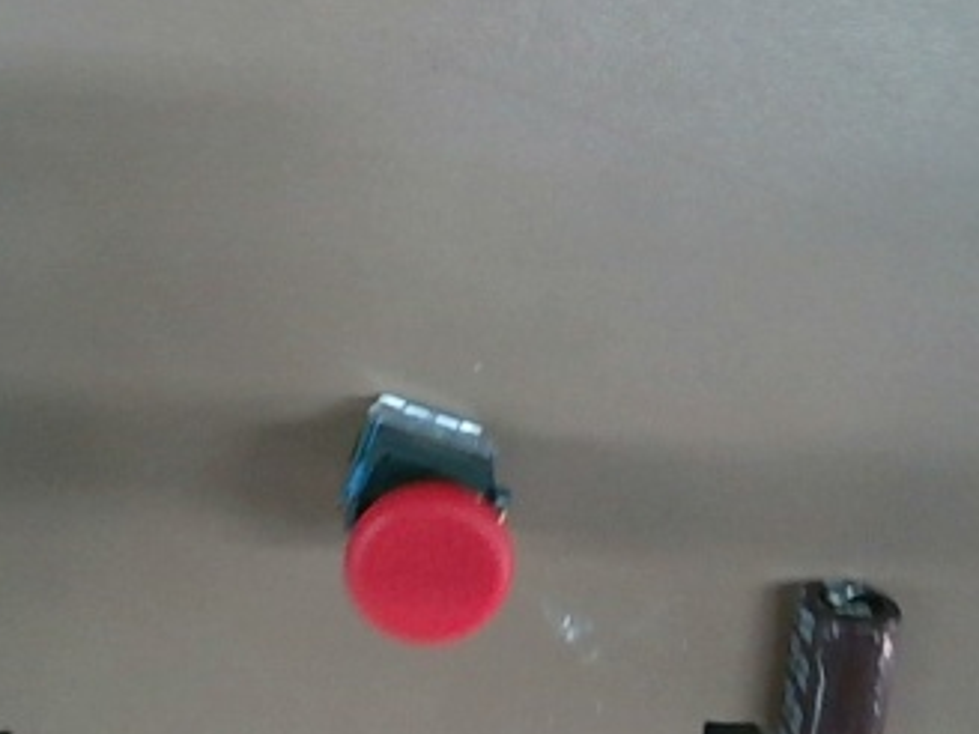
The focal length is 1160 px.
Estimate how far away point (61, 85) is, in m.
0.303
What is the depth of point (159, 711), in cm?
34.7
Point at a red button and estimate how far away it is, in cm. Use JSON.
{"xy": [434, 556], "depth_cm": 25.8}
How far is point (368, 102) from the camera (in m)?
0.309
